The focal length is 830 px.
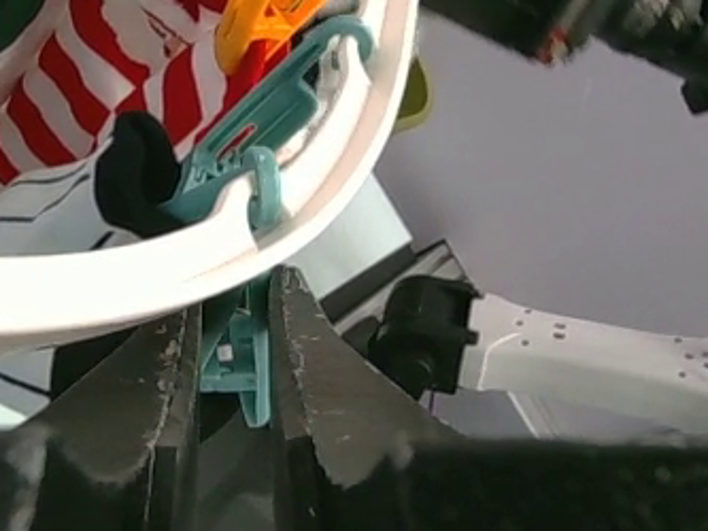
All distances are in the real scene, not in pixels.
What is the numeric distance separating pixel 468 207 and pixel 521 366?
0.335 metres

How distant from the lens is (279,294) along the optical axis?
5.00 inches

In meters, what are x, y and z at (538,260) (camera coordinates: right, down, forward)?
(0.190, -0.006, 0.914)

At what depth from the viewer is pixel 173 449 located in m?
0.081

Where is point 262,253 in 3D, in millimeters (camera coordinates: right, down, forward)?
(-14, -2, 126)

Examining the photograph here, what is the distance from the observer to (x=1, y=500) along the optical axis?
39 mm

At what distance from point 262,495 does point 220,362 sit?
498 mm

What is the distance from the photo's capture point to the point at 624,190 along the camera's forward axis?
2.791 ft

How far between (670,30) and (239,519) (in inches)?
16.04

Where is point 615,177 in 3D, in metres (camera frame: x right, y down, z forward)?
(0.251, -0.087, 0.851)

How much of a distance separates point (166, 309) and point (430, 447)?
8.3cm

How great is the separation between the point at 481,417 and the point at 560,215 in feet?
0.728

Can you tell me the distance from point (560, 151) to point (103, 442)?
83.6cm

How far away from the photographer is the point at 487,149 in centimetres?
90.2

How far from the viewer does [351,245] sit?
839 millimetres

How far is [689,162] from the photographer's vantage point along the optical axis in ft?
2.678

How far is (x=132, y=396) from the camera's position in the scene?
3.49 inches

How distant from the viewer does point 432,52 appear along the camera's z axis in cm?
90.0
